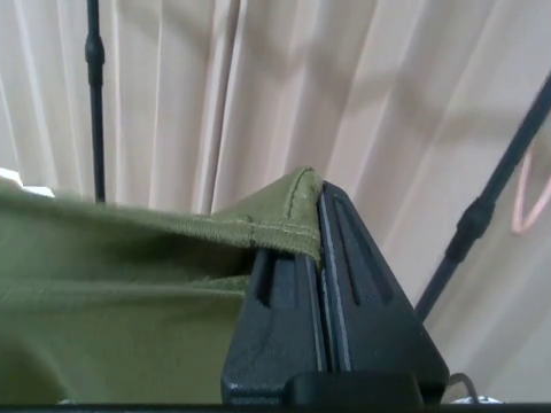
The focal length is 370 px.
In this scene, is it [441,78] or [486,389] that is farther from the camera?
[486,389]

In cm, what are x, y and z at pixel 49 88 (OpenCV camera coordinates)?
(-65.8, -34.5, 109.9)

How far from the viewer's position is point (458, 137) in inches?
25.75

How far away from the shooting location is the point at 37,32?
1017mm

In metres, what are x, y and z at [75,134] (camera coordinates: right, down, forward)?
(-0.601, -0.216, 1.132)

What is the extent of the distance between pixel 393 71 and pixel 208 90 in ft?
1.368

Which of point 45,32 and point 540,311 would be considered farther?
point 45,32

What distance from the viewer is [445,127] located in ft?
2.152

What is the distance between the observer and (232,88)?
82.0 cm

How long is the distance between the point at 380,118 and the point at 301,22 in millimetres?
238

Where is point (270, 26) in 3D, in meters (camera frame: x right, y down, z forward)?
(-0.008, -0.345, 0.715)

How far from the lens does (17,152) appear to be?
129.2 centimetres

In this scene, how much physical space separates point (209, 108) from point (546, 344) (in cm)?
91.3

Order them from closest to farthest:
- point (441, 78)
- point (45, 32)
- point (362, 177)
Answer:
1. point (441, 78)
2. point (362, 177)
3. point (45, 32)

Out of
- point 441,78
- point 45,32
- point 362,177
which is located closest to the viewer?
point 441,78

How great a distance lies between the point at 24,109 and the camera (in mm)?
1174

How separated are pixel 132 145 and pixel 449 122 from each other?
0.818m

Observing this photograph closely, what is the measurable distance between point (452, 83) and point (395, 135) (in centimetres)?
13.7

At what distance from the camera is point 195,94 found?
2.826 ft

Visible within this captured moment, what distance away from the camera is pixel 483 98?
0.611 m

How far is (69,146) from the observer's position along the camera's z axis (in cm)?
117.6

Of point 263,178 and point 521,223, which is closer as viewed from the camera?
point 521,223

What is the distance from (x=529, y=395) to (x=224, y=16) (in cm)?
109.5
